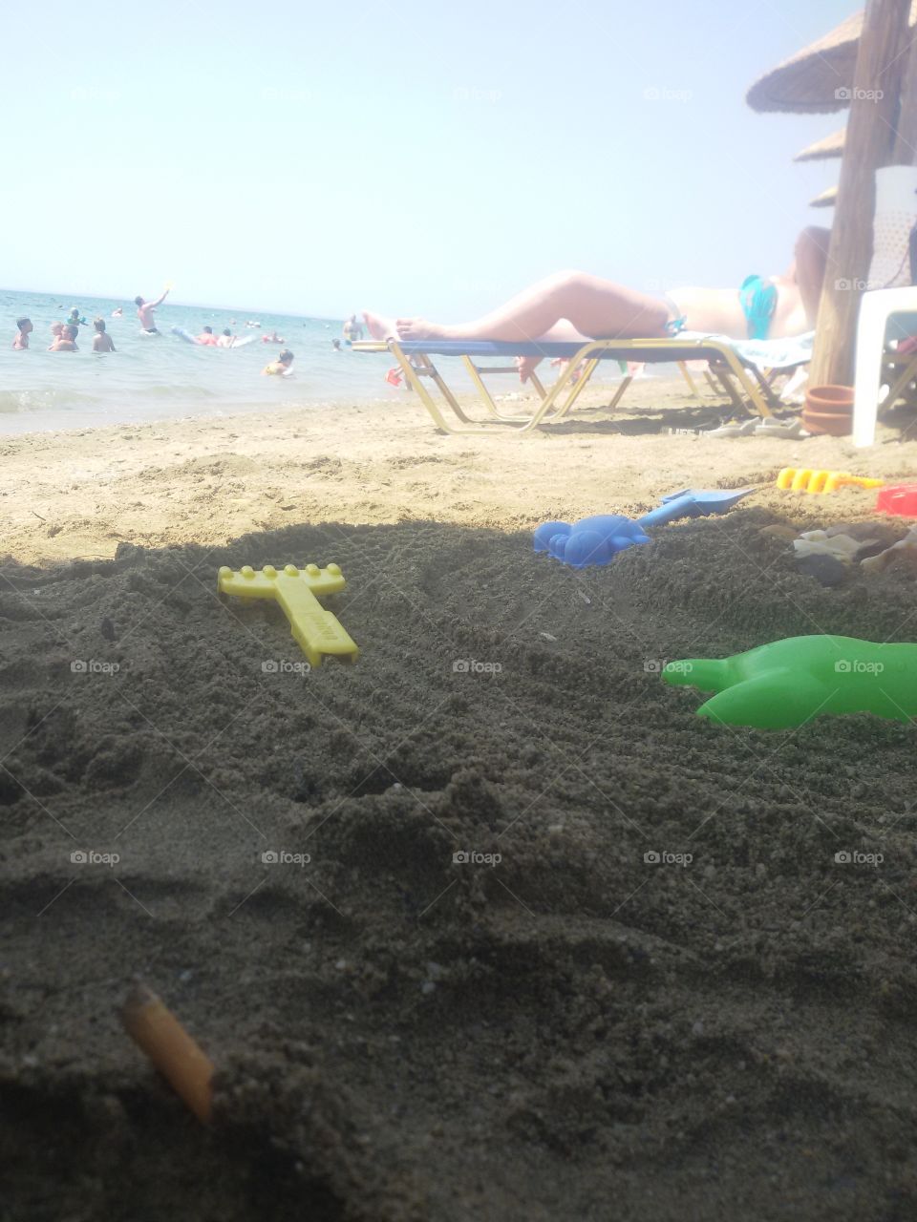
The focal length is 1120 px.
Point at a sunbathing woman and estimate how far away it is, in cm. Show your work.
Pixel: (638, 310)
Endpoints: (371, 332), (818, 292)
Span in pixels = √((818 - 371)² + (332 - 292)²) = 449 px
True span ≈ 155.1 cm
Depth = focal length · true span / span in pixels = 1120 · 155.1 / 449 = 386.9 cm
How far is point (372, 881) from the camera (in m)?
1.297
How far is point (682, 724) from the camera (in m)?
1.586
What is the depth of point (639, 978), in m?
1.261
